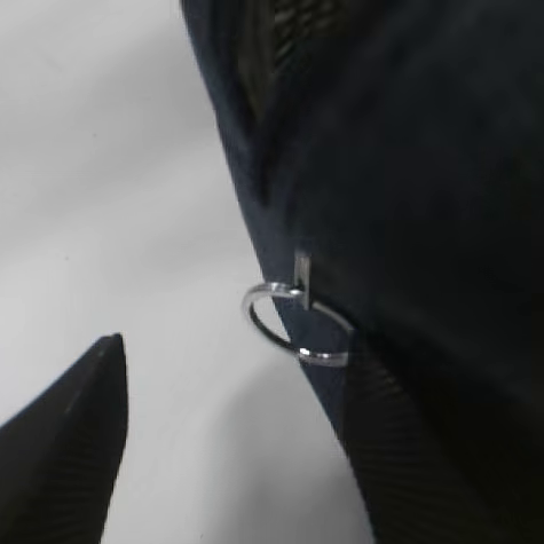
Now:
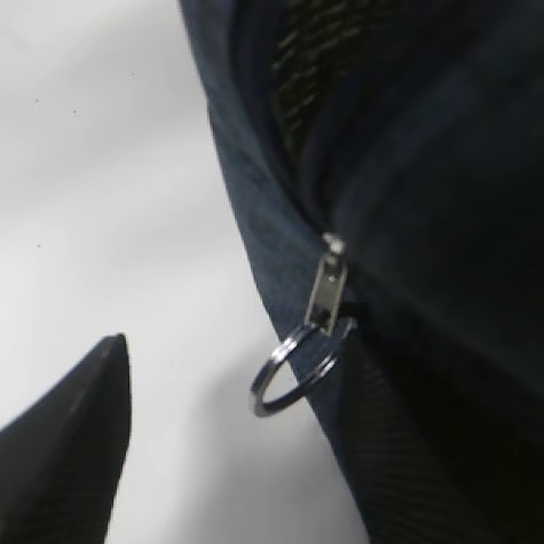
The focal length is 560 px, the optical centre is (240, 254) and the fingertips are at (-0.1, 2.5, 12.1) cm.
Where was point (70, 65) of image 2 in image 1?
[95, 88]
